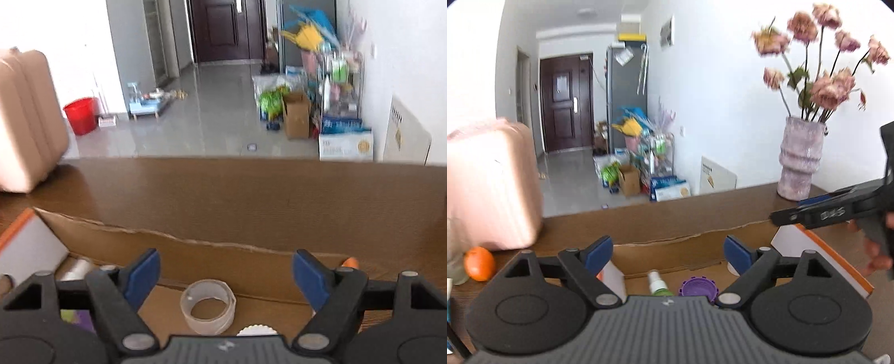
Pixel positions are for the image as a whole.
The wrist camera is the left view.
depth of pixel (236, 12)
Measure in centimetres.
395cm.
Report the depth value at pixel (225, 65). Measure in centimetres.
432cm.
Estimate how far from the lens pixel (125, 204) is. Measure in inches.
16in.
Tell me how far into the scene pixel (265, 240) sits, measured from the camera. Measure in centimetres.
32cm.
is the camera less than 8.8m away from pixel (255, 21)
Yes.
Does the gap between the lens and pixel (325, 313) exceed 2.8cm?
Yes.
